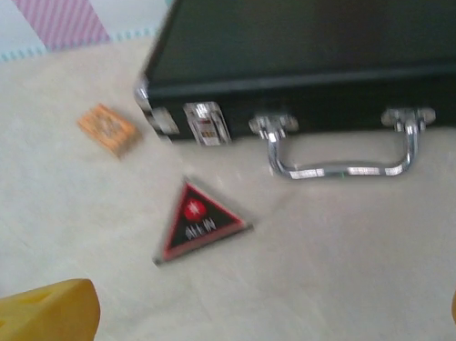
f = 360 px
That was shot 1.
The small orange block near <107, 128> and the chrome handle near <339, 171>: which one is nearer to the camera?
The chrome handle
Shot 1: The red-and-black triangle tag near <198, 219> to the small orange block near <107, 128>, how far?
Around 13.1 centimetres
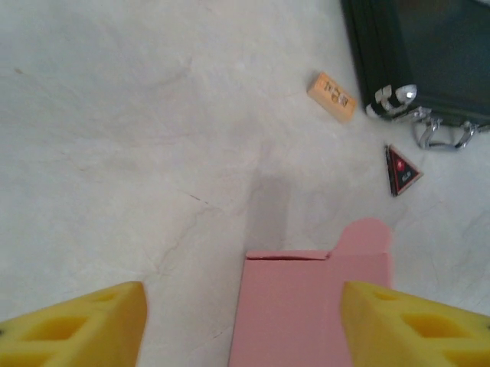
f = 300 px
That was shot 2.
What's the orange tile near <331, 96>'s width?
Around 3.3 centimetres
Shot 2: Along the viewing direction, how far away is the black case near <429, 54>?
Around 36.5 centimetres
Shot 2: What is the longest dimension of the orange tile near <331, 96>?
Around 6.4 centimetres
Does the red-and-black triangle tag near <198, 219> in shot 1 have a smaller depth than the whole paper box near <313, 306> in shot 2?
No
